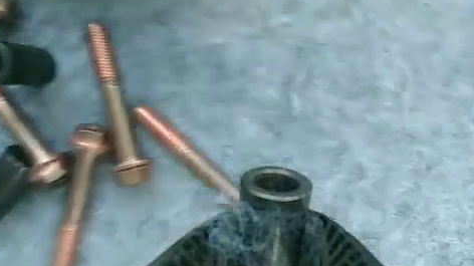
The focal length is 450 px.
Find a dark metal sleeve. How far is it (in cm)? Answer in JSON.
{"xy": [3, 63], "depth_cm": 17.9}
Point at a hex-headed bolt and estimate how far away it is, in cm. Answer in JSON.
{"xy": [50, 170], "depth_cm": 20.1}
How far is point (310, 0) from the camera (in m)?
0.200
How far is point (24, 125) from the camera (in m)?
0.204
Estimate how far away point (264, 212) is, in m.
0.109
